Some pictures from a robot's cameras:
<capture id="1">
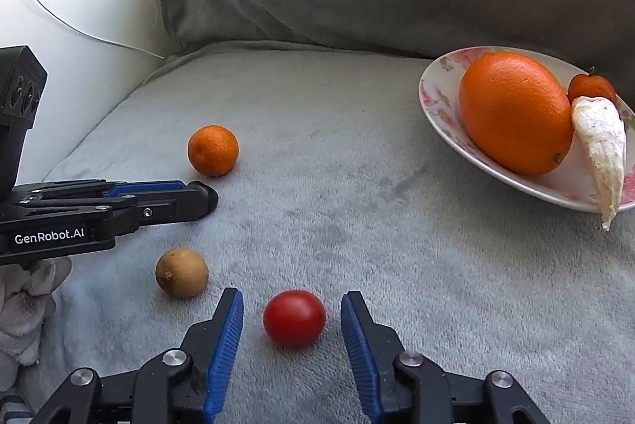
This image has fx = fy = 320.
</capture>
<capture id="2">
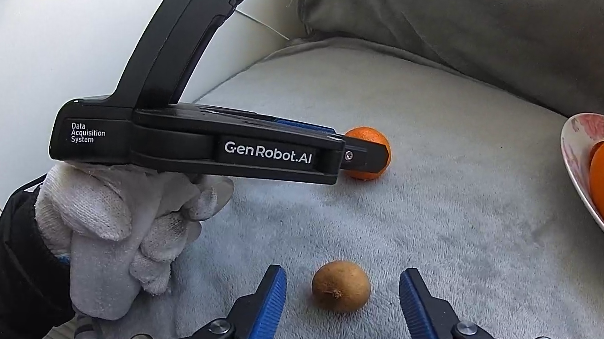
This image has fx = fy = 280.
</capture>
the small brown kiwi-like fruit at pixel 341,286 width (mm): 28
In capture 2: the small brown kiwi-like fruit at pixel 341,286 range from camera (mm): 121
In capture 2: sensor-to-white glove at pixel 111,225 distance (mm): 94
